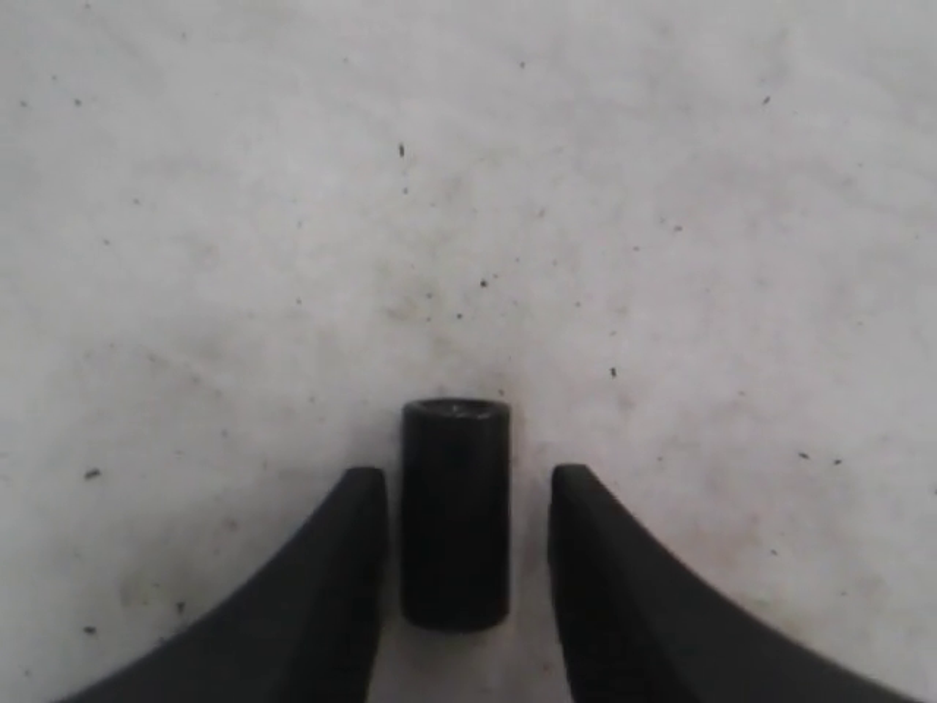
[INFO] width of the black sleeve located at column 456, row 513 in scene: 0.018 m
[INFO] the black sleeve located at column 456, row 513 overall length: 0.036 m
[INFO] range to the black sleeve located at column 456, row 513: 0.111 m
